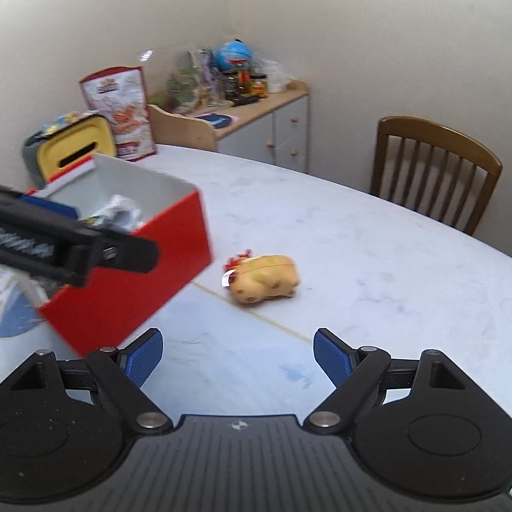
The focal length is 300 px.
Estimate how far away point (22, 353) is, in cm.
28.6
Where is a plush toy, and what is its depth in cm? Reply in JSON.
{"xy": [253, 279], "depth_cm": 29.6}
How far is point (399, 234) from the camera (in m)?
0.383
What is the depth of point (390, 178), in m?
0.910
